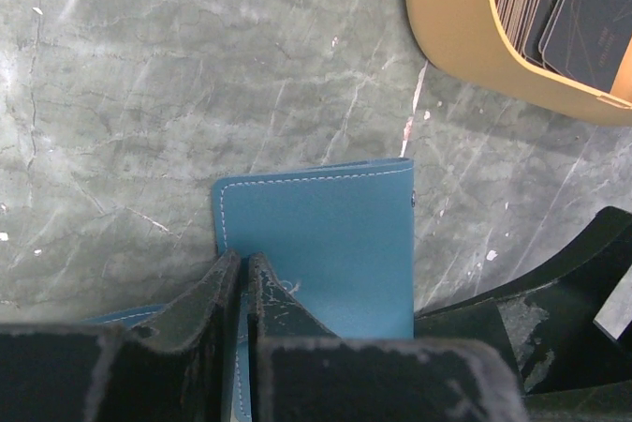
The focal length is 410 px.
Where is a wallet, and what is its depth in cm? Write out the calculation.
Position in the image: (324, 218)
Edges: (218, 248), (413, 248)
Size in pixels = 413 - 218 = 195 px
Real size ≈ 7.5 cm
Distance from the camera = focal length * real size / size in pixels = 410 * 7.5 / 195 = 15.8 cm
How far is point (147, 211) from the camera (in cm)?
14.2
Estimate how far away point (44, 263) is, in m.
0.132
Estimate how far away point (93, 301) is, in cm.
14.1
